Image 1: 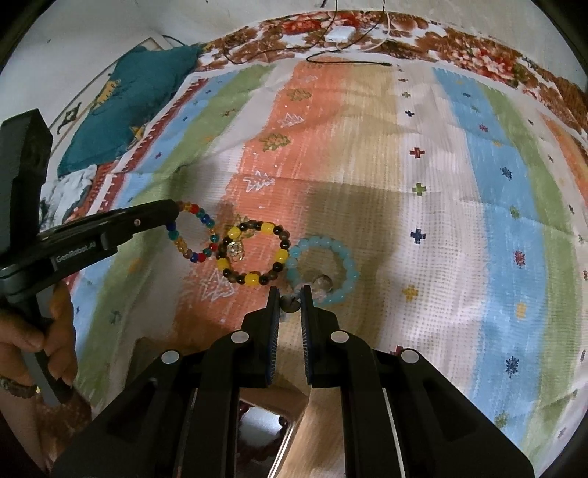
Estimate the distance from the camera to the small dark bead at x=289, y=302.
128 millimetres
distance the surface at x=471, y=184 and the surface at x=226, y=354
291 millimetres
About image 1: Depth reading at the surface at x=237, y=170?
294 millimetres
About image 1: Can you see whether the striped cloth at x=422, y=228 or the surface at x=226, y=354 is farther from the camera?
The striped cloth at x=422, y=228
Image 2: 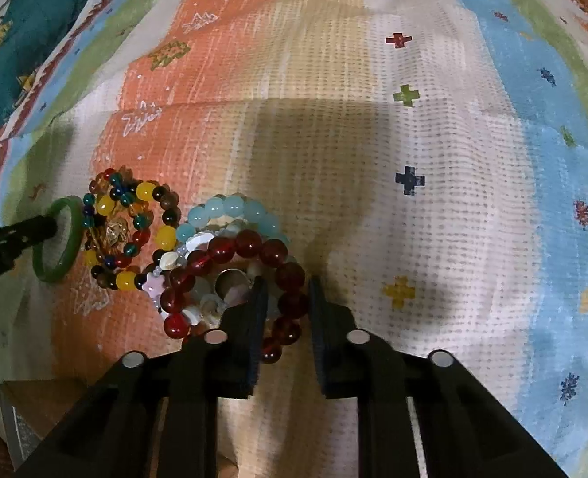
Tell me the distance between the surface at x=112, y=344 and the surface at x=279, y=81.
200 millimetres
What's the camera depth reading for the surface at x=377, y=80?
146 millimetres
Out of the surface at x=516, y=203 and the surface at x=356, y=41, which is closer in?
The surface at x=516, y=203
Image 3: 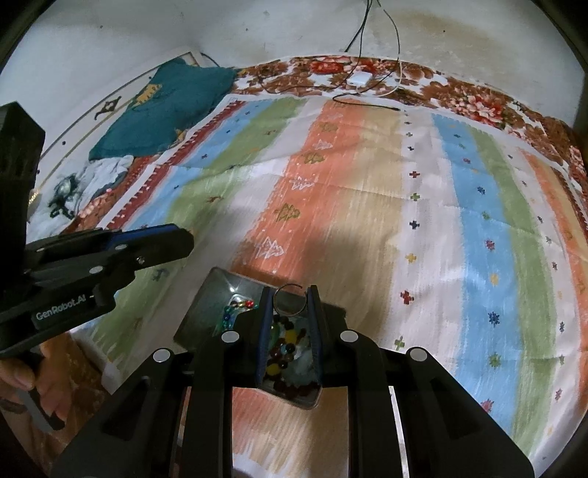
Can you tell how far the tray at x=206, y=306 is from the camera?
219 millimetres
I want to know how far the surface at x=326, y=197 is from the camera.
349 millimetres
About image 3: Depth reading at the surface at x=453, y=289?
230 millimetres
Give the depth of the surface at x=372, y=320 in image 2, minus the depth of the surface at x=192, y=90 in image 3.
-536 millimetres
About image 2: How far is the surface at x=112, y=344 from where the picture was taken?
133 millimetres
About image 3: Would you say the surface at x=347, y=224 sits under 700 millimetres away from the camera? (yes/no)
Yes
